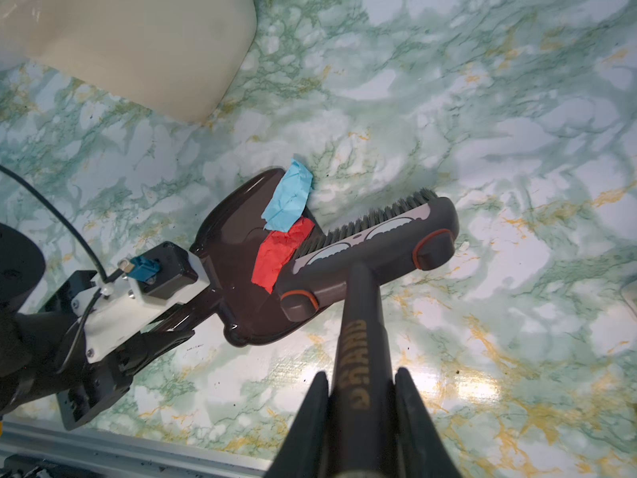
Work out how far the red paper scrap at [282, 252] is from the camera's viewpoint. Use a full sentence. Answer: The range from the camera to the red paper scrap at [282, 252] is 31.4 centimetres.
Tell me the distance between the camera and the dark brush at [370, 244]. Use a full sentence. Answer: The z-distance from the camera to the dark brush at [370, 244] is 16.4 centimetres.
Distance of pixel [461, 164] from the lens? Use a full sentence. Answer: Pixel [461, 164] lies at roughly 24.9 centimetres from the camera.
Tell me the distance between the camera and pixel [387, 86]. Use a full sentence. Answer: From the lens, pixel [387, 86] is about 28.2 centimetres away.
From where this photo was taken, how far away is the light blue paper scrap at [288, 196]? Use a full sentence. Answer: The camera is separated from the light blue paper scrap at [288, 196] by 31.3 centimetres.
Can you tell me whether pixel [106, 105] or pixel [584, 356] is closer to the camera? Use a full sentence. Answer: Of pixel [106, 105] and pixel [584, 356], the one in front from the camera's view is pixel [584, 356].
